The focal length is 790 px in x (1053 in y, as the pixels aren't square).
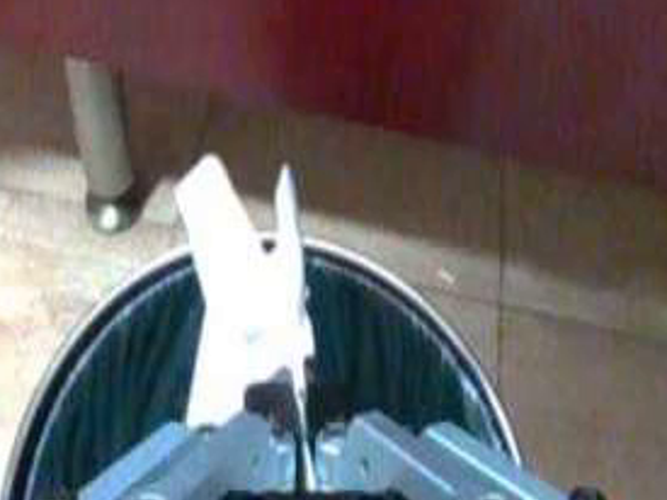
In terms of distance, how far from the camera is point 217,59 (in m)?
0.54

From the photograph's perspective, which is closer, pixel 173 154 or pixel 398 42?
pixel 398 42

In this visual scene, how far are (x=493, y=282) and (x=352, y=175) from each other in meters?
0.15

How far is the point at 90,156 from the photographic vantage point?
0.70 m

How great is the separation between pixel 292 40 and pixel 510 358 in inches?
12.69

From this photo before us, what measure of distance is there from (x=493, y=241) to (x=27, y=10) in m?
0.45

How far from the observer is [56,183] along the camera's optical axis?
0.77 m

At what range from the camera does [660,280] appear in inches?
30.00

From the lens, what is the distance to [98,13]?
532 millimetres

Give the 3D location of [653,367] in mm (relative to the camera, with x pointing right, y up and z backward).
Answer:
(276, -74, -726)

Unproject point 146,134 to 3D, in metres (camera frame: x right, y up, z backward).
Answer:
(-0.195, 0.090, -0.796)

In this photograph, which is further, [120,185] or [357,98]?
[120,185]

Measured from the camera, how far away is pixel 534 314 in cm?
73.9

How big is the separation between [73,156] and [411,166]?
1.127 ft

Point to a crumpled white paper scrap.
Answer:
(248, 299)

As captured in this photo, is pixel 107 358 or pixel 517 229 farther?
pixel 517 229

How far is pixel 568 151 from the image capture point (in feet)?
1.80

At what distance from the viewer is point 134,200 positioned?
2.493 ft
